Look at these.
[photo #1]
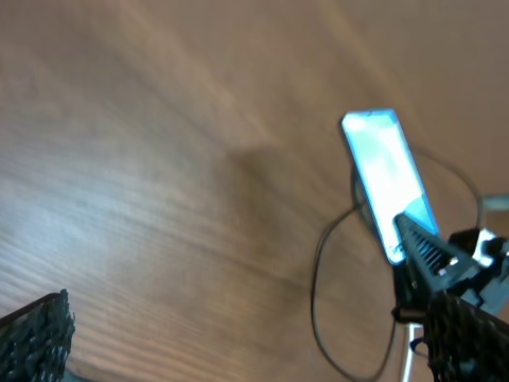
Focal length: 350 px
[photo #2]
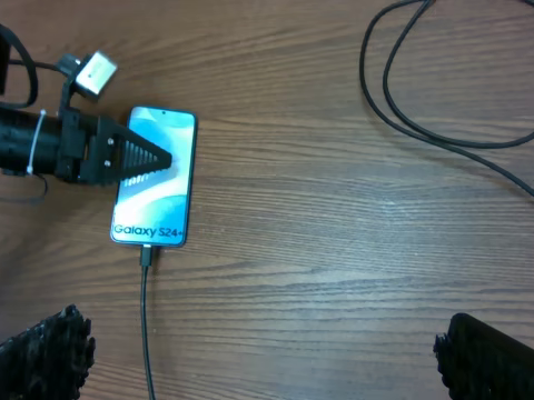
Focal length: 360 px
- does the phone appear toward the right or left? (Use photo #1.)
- right
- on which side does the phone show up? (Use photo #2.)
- left
